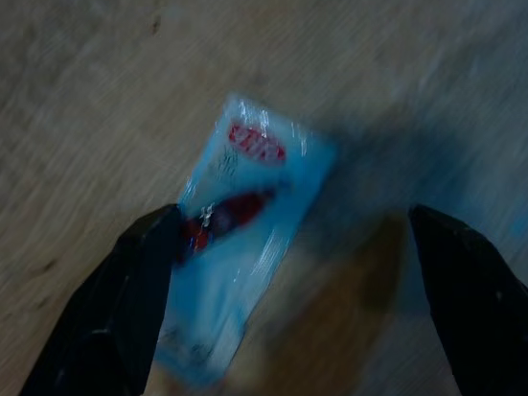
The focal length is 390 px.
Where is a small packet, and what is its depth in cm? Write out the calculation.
Pixel: (263, 168)
Edges: (163, 364), (286, 119)
Size in the image = √((286 - 163)² + (364 - 119)²) = 274 px
Real size ≈ 7.9 cm
Depth = focal length × real size / size in the image = 390 × 7.9 / 274 = 11.2 cm
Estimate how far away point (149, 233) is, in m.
0.103
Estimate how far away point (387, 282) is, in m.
0.113
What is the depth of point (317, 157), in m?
0.115
